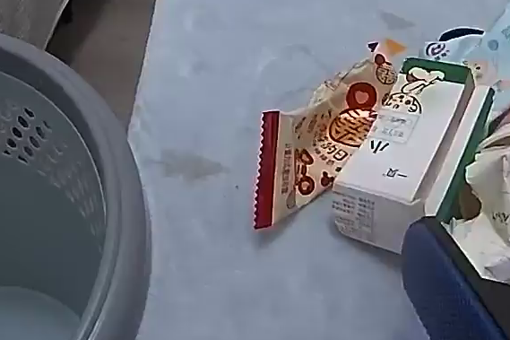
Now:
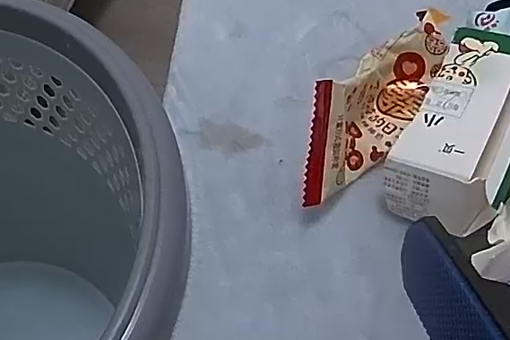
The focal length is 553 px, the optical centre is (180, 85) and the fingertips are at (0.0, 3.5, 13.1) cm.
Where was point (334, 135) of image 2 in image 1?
[283, 162]
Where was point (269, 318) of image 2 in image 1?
[226, 331]
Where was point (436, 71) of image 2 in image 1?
[385, 100]
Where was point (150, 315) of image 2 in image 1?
[113, 321]
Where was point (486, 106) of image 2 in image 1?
[429, 132]
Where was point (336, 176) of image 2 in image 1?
[287, 200]
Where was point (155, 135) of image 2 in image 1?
[117, 161]
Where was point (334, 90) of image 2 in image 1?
[281, 120]
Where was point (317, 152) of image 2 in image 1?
[266, 178]
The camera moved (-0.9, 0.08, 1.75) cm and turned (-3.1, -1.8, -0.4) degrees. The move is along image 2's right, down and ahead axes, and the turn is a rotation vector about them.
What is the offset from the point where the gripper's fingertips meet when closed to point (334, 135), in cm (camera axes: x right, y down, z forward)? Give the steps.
Match in image 1: (283, 162)
Lens distortion: too large to triangulate
Depth ~ 19.9 cm
Right of the camera ~ 5.7 cm
Down from the camera ~ 1.9 cm
From the fingertips = (right, down, depth) - fingertips = (5.7, 1.9, 19.9) - (0.0, 3.5, 13.1) = (5.7, -1.6, 6.8) cm
Is that point where the fingertips would close? no
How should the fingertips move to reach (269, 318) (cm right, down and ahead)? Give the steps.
Match in image 1: (226, 331)
Lens distortion: too large to triangulate
Depth ~ 18.1 cm
Right of the camera ~ 3.1 cm
Down from the camera ~ 8.2 cm
From the fingertips = (right, down, depth) - fingertips = (3.1, 8.2, 18.1) - (0.0, 3.5, 13.1) = (3.1, 4.7, 5.0) cm
Is that point where the fingertips would close? no
